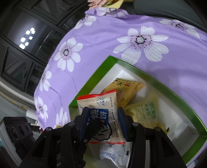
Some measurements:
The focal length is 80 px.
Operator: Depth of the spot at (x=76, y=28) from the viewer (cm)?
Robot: Around 41.9 cm.
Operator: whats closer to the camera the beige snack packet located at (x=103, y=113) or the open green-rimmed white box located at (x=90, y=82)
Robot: The beige snack packet.
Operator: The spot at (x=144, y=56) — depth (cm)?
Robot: Around 21.2 cm.
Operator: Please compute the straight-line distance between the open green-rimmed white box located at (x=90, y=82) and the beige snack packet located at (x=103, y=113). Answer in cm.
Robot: Around 12.4 cm.
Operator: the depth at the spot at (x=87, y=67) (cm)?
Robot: Around 40.4 cm.
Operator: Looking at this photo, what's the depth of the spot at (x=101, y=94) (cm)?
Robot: Around 12.4 cm.
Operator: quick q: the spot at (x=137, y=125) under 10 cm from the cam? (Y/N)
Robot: Y.
